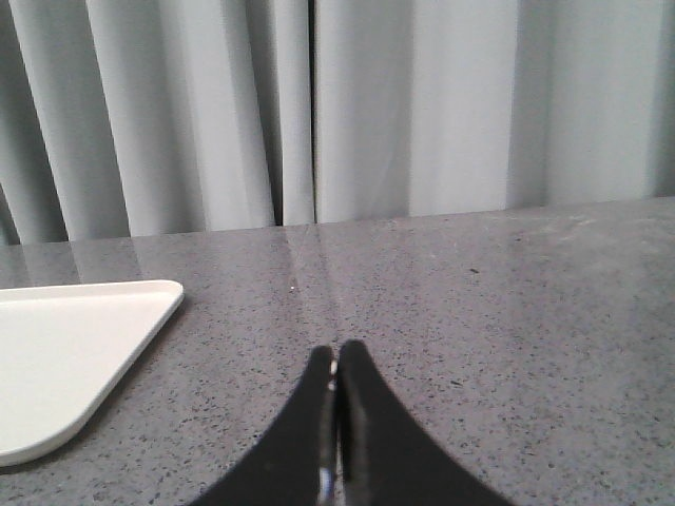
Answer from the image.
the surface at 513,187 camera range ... 63.6cm.
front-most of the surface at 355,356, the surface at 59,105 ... The surface at 355,356.
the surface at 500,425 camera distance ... 26.6cm.
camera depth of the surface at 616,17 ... 58.3cm.
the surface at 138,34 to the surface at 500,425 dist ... 57.0cm.
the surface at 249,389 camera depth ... 31.5cm.
